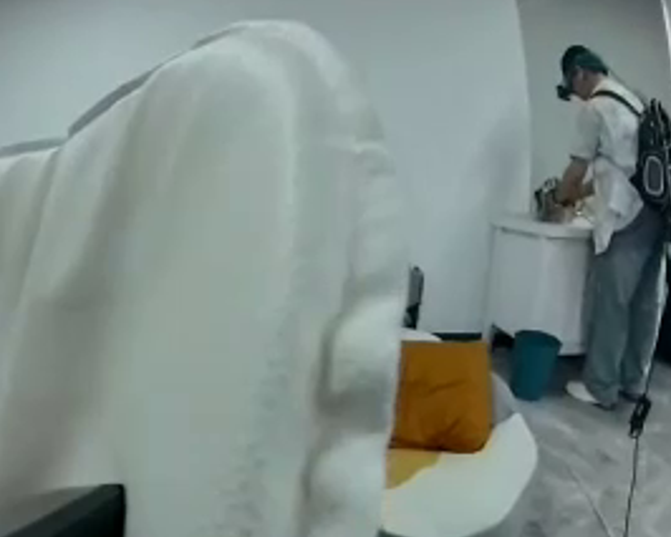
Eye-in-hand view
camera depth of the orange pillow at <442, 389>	1.18 m
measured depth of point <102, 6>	1.79 m
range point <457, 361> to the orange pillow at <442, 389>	0.11 m
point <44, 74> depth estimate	1.79 m
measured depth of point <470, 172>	2.31 m
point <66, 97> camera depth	1.85 m
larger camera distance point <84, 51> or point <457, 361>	point <84, 51>
